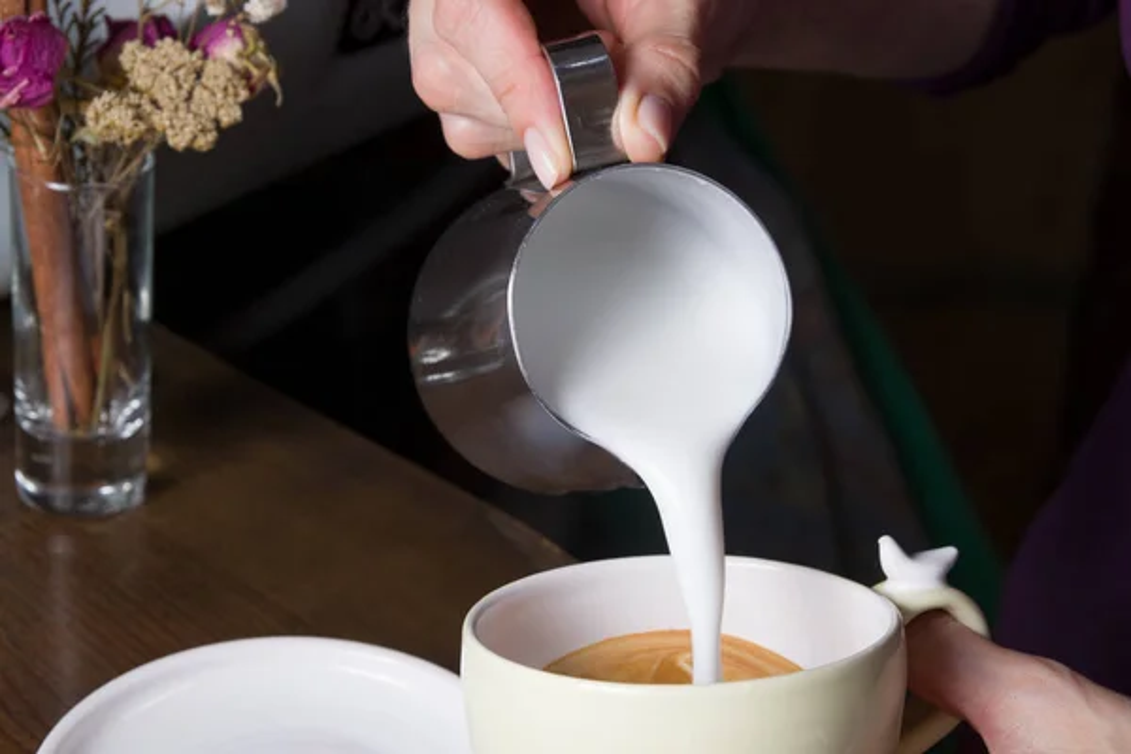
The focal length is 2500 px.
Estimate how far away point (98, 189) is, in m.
0.741
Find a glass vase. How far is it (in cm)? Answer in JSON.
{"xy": [81, 342], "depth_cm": 76.0}
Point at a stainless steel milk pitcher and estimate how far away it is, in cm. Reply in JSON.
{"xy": [508, 253], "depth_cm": 65.7}
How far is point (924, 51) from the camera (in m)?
0.898
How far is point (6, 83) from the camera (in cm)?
69.8
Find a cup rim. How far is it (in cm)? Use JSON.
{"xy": [681, 690], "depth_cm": 52.9}
